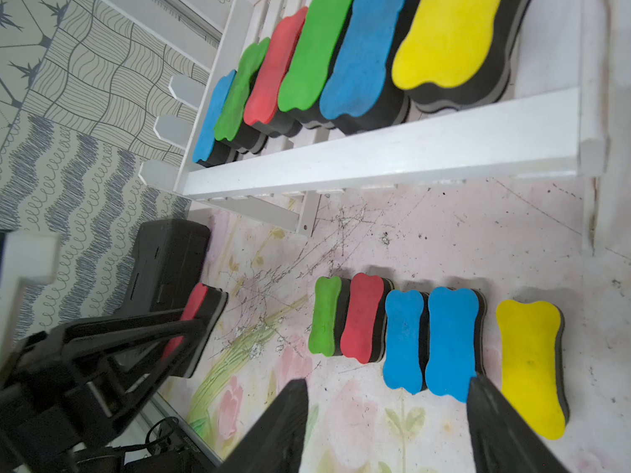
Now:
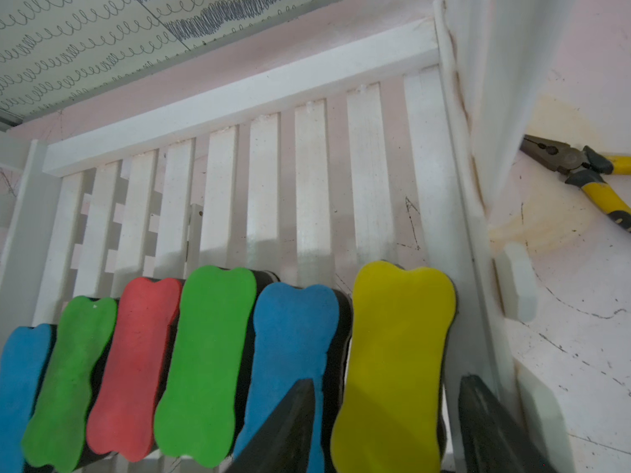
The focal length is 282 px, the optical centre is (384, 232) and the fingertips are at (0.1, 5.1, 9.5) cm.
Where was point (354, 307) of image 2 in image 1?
out of view
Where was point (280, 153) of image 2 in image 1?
out of view
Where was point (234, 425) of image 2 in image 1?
[326, 76]
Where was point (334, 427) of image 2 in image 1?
[398, 51]
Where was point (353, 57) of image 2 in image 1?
out of view
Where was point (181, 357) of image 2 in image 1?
[300, 49]
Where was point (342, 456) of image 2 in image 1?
[400, 69]
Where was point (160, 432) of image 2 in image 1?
[280, 98]
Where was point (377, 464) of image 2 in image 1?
[429, 63]
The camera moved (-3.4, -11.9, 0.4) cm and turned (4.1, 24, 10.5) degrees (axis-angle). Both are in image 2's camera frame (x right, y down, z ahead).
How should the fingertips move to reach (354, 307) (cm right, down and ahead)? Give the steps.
Match in image 1: out of view, so can't triangulate
Depth ~ 10.9 cm
Right of the camera ~ -1.1 cm
Down from the camera ~ 2.7 cm
From the fingertips = (right, down, depth) - fingertips = (-1.1, 2.7, 10.9) - (0.1, 5.1, 9.5) = (-1.2, -2.4, 1.4) cm
Between the fingers? no
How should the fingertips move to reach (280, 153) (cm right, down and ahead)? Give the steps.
Match in image 1: out of view, so can't triangulate
Depth ~ 16.1 cm
Right of the camera ~ -5.9 cm
Down from the camera ~ -4.2 cm
From the fingertips = (right, down, depth) - fingertips = (-5.9, -4.2, 16.1) - (0.1, 5.1, 9.5) = (-6.0, -9.3, 6.6) cm
Between the fingers? no
